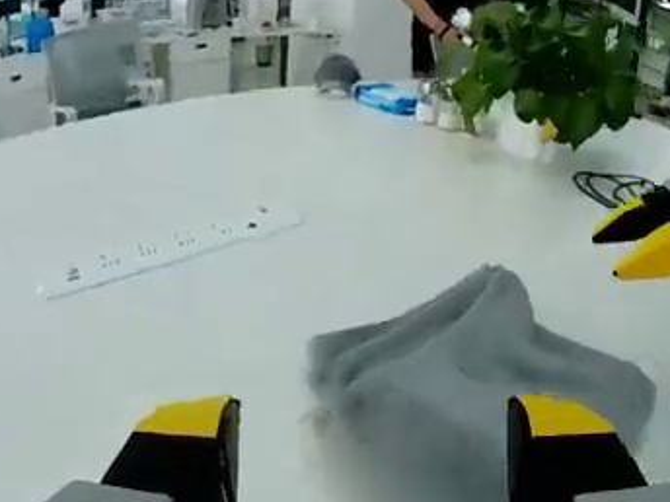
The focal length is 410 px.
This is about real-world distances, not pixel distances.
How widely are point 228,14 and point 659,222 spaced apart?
3577 mm

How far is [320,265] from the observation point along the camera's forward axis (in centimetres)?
39.5

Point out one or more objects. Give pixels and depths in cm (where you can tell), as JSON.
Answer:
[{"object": "black cable", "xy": [620, 187]}, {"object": "white power strip", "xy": [172, 251], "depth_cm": 39.9}, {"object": "grey towel", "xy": [474, 374], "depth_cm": 26.6}, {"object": "white table", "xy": [74, 364], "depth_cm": 26.6}]

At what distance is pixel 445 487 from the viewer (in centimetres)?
20.9

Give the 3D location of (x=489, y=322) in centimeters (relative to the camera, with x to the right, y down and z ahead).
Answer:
(11.3, 5.4, 28.7)

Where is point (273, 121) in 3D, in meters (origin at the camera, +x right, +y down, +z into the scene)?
(-0.122, -0.246, 0.765)

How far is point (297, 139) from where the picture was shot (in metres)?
0.687

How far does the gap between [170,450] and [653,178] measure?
3.155ft

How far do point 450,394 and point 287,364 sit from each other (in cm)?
11.7

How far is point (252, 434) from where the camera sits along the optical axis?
0.790 feet

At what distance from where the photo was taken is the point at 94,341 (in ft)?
0.949

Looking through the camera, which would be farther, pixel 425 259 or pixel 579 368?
pixel 425 259

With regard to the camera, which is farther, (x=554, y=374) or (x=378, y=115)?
(x=378, y=115)

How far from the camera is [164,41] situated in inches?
86.90

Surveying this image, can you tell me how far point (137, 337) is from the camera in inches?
11.76

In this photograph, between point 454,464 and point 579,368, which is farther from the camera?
point 579,368

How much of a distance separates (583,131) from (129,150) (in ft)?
2.425

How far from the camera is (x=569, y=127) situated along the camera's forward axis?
1.813 feet
